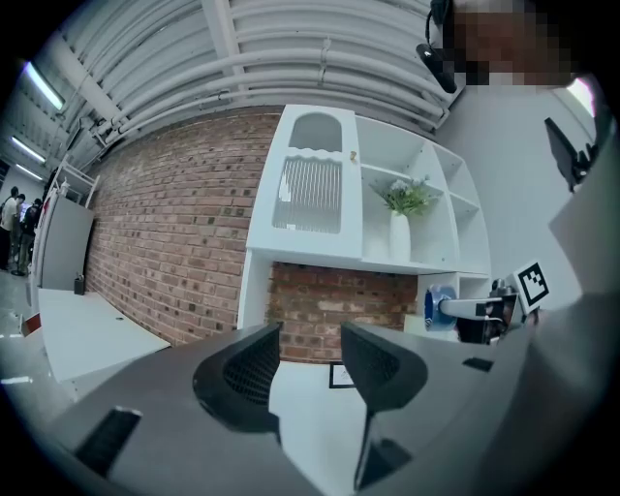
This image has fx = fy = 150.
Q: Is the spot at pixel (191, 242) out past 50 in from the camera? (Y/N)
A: N.
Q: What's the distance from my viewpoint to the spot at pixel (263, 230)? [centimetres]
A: Roughly 37.3 cm.
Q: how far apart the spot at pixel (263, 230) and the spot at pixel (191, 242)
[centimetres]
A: Roughly 62.3 cm.
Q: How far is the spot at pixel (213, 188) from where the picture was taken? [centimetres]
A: Roughly 75.4 cm.
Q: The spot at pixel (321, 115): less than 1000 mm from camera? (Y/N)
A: Y.
